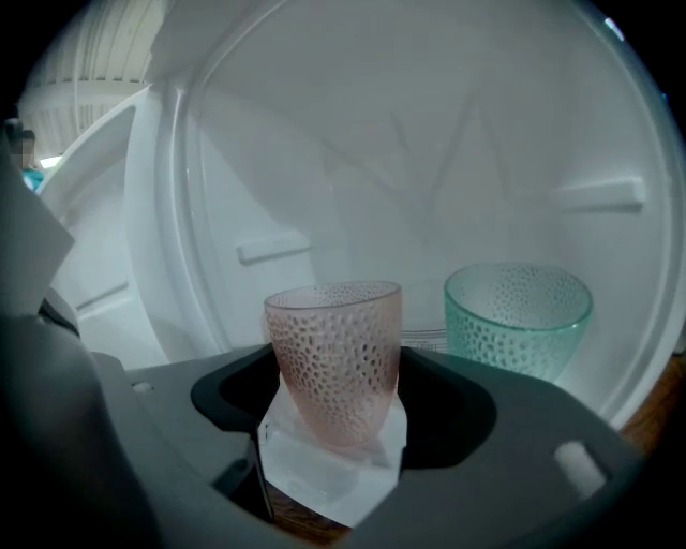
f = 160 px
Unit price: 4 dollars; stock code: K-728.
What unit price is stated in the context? The stated unit price is 4 dollars.
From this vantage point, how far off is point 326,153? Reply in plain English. I'd estimate 7.4 in.
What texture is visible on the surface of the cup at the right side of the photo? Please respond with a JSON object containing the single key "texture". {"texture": "dimpled"}
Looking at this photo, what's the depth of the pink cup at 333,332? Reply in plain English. Roughly 2.1 in from the viewpoint.
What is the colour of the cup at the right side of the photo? Translucent light green (teal)
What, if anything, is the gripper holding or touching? The gripper is holding a translucent pink cup between its jaws.
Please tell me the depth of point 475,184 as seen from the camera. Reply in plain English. Depth: 5.1 in.
